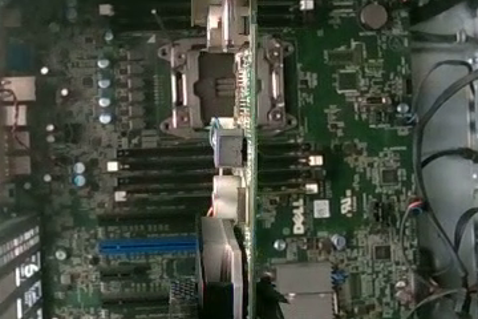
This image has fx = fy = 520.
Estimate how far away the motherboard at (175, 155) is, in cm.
38.8
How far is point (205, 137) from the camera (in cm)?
39.3
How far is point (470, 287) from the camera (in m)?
0.371
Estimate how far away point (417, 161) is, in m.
0.394
